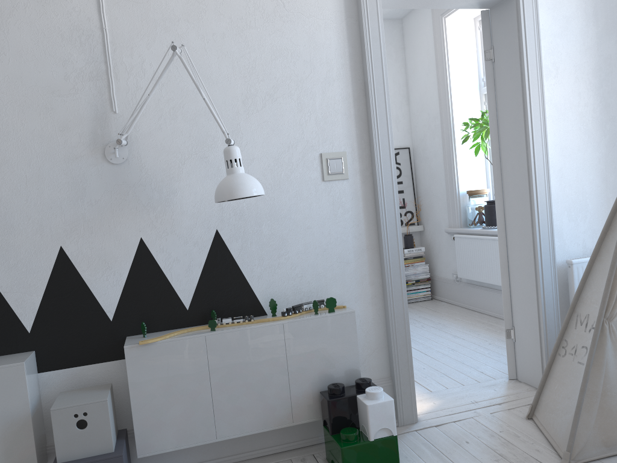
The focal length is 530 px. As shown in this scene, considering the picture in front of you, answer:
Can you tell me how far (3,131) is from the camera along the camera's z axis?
211cm

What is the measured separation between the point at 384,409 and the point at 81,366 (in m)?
1.26

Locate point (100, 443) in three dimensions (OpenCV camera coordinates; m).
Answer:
(-0.78, 0.78, 2.01)

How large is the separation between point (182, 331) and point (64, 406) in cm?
51

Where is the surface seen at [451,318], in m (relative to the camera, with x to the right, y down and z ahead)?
(1.24, 0.71, 4.64)

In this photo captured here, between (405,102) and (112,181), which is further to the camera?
(405,102)

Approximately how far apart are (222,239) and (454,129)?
320cm

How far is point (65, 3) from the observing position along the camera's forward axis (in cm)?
216

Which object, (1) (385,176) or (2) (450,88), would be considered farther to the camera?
(2) (450,88)

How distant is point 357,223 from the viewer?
8.28 ft

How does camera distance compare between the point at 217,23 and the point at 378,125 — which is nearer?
the point at 217,23

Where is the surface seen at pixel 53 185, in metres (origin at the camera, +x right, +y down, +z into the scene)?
(-1.03, -0.20, 2.17)

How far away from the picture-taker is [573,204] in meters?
2.85

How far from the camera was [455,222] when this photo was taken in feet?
16.4

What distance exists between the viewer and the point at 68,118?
2176mm

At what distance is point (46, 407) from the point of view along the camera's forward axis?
219 cm

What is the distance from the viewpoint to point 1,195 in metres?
2.12

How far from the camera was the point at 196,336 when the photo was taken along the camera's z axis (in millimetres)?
2170

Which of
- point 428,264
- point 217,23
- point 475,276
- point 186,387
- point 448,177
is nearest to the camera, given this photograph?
point 186,387

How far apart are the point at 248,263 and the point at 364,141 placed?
788 millimetres

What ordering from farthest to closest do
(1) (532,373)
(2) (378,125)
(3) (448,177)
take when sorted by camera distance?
(3) (448,177) → (1) (532,373) → (2) (378,125)

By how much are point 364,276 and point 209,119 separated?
3.32 feet

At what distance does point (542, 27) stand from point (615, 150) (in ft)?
2.56
